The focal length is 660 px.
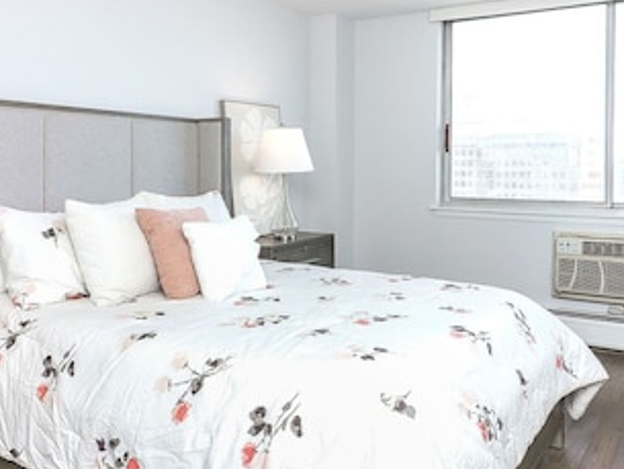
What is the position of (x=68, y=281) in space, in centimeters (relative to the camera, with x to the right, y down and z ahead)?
(-95, 18, 261)

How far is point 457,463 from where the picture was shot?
1633mm

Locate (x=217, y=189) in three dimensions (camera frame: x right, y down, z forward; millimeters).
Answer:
(-540, -268, 3802)

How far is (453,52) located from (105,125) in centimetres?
269

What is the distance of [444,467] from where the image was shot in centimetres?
160

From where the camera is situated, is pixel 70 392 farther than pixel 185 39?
No

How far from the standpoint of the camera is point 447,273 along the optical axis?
16.0 feet

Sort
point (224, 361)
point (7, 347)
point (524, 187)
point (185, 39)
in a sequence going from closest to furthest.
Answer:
point (224, 361) → point (7, 347) → point (185, 39) → point (524, 187)

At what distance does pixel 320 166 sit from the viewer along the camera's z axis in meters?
5.05

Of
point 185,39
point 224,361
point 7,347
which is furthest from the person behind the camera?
point 185,39

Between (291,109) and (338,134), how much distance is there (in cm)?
42

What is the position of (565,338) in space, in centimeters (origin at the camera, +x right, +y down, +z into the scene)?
(103, 42, 268)

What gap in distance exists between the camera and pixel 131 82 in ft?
11.8

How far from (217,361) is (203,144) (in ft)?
7.17

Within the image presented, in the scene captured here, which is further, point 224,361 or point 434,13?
point 434,13

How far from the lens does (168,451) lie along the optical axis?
1.86m

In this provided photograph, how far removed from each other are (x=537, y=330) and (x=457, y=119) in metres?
2.65

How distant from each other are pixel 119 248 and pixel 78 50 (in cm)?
126

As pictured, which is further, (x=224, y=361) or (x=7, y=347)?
(x=7, y=347)

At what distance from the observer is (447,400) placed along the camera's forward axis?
5.75 ft

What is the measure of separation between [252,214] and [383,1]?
68.5 inches

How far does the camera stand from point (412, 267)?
5.02 m

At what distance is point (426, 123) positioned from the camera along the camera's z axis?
488cm
